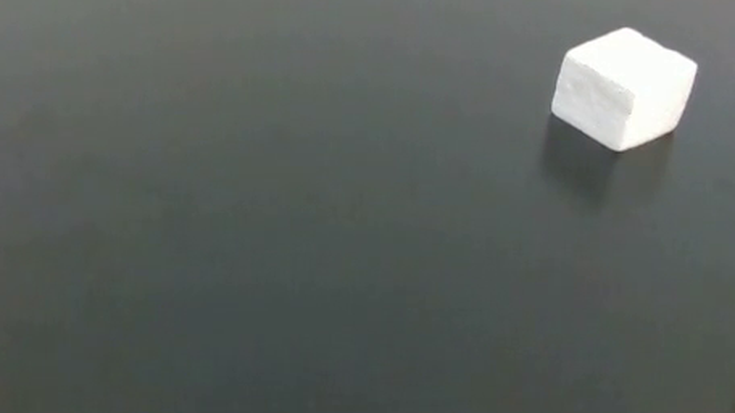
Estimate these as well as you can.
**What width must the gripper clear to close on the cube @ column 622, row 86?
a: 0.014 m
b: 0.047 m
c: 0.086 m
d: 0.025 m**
b: 0.047 m

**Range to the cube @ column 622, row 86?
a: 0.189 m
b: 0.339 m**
b: 0.339 m

